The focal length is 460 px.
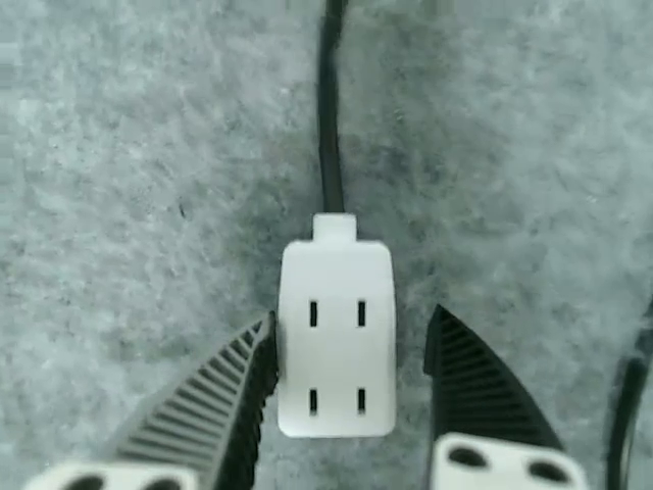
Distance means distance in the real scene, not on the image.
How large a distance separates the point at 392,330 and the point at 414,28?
0.268ft

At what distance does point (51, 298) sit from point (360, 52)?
0.11m

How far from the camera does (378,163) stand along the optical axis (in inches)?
5.11

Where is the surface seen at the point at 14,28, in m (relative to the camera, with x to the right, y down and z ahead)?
(-0.083, -0.059, 0.123)

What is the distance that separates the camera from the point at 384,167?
0.13 m

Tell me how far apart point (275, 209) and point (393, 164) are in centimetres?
3.5

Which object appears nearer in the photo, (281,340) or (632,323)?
(281,340)

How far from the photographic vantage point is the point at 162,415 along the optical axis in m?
0.08

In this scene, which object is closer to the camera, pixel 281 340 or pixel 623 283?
pixel 281 340

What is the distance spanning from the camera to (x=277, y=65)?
0.13 metres

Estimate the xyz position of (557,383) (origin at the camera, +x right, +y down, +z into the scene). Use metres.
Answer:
(0.070, 0.041, 0.138)

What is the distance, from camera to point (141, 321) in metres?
0.13

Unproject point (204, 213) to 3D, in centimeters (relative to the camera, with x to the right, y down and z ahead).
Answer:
(-3.4, -0.9, 13.0)

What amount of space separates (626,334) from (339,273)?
3.58 inches

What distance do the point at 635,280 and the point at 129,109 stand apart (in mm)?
152

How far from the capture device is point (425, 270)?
0.13 m

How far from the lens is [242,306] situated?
0.13 meters

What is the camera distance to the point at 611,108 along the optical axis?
0.427 ft

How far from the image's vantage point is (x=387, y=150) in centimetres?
12.9

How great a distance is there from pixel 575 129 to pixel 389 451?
108 millimetres
